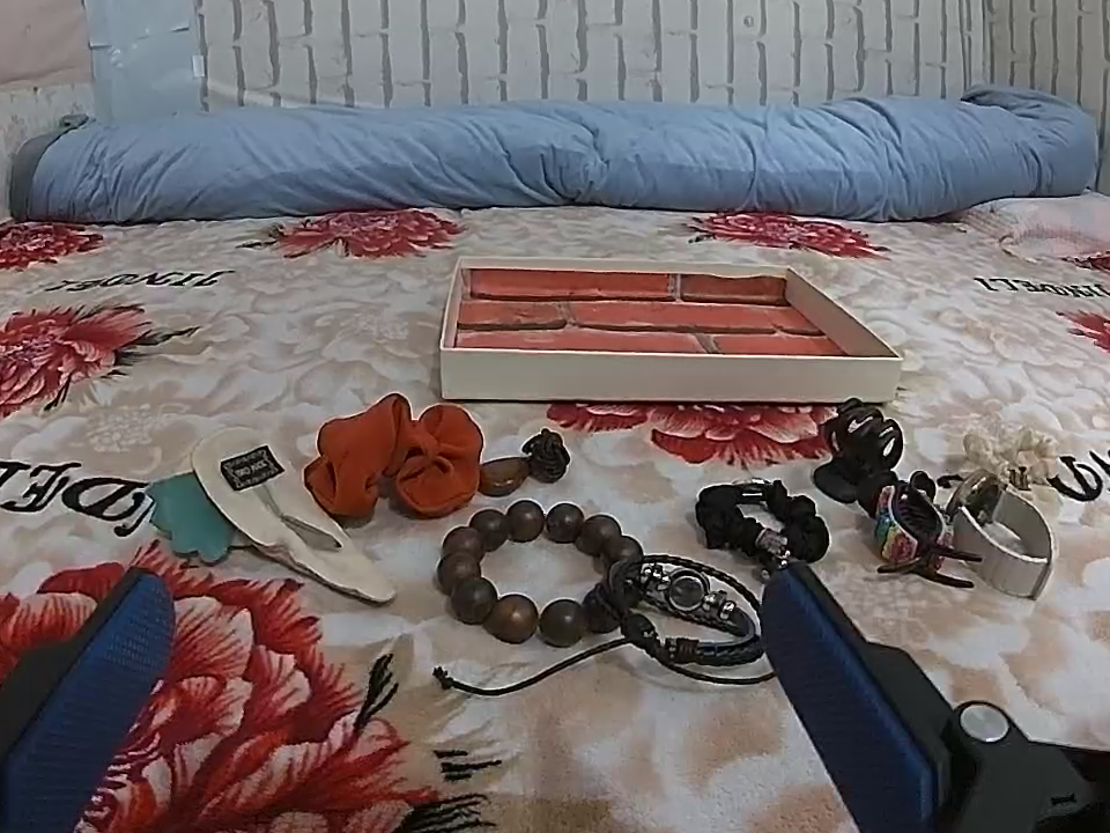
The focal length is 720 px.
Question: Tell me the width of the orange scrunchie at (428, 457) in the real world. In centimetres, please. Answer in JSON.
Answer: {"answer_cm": 5.0}

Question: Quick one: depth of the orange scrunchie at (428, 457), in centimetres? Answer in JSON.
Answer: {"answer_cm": 34.4}

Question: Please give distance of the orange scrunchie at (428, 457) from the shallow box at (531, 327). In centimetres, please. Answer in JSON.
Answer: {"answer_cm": 26.8}

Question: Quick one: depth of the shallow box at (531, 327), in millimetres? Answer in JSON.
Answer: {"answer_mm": 590}

